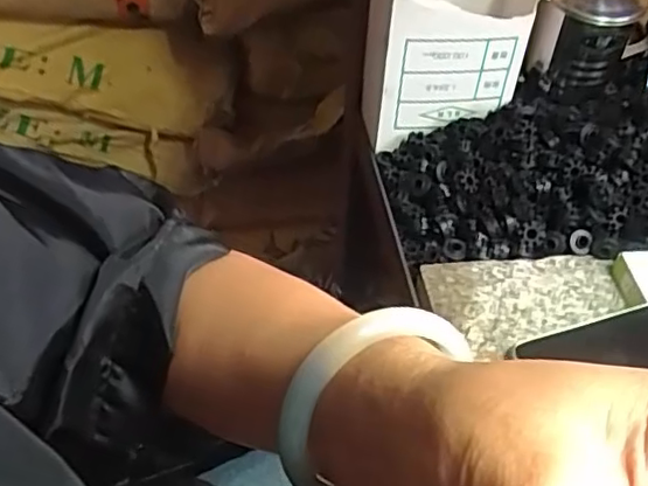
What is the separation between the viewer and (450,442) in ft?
0.446

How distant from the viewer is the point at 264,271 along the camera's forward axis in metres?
0.282

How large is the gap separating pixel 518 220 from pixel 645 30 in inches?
9.86

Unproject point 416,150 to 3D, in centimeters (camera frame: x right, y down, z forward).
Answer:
(8.1, -7.5, 59.0)

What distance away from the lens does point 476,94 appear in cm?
57.8

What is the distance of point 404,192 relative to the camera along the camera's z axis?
0.564m

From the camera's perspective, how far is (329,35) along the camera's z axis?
3.372 feet

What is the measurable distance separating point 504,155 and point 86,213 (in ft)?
1.159

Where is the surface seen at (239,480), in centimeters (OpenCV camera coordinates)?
(-6.2, 18.4, 52.0)

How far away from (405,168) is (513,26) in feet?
0.447

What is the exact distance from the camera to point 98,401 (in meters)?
0.294

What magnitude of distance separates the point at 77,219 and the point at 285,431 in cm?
13.2

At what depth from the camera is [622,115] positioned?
0.539 m

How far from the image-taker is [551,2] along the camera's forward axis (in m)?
0.536

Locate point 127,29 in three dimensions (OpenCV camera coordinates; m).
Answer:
(-0.285, -0.309, 1.086)

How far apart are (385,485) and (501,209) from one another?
0.370m

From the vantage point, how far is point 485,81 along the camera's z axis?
1.873ft
